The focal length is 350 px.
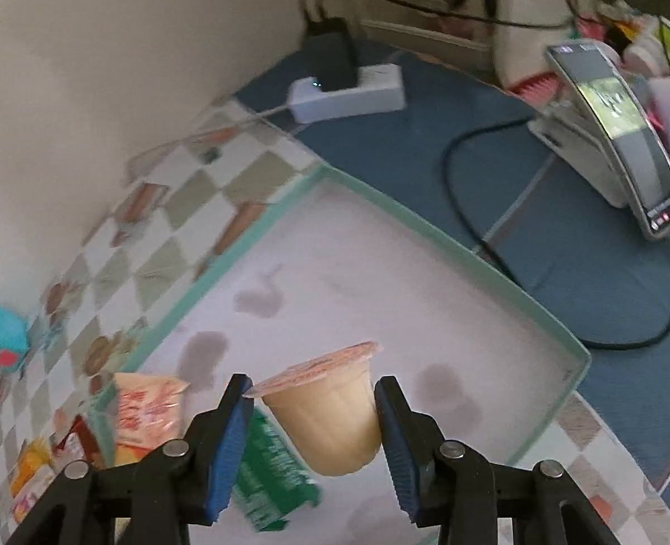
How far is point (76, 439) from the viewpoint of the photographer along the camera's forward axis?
226mm

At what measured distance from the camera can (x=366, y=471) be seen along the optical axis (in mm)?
178

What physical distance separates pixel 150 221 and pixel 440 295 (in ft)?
1.049

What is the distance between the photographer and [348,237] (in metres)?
0.255

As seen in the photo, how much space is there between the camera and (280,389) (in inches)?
3.65

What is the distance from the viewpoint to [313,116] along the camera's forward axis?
33.2 cm

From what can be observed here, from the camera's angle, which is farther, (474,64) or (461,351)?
(474,64)

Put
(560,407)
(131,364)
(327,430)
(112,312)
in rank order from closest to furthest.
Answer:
(327,430), (560,407), (131,364), (112,312)

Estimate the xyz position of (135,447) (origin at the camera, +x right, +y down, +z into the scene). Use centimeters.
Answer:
(-13.9, 12.2, 19.0)

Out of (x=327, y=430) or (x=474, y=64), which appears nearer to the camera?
(x=327, y=430)

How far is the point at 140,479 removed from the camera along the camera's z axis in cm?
5.8

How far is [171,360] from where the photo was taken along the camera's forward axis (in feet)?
0.830

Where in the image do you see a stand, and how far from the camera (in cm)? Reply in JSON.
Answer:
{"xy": [582, 152], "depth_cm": 22.2}

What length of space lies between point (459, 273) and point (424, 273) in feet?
0.077

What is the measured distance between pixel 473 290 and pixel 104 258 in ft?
1.322

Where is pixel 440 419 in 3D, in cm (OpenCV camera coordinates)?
(6.2, 8.3, 17.9)

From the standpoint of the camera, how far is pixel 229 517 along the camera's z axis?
0.600ft

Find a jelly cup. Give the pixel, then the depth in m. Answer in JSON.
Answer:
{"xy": [331, 416], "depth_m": 0.096}

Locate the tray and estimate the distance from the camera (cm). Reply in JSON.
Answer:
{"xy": [443, 240], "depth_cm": 20.3}

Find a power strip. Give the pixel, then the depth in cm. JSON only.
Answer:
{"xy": [348, 91], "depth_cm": 30.1}

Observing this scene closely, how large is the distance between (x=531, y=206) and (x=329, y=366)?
8.19 inches
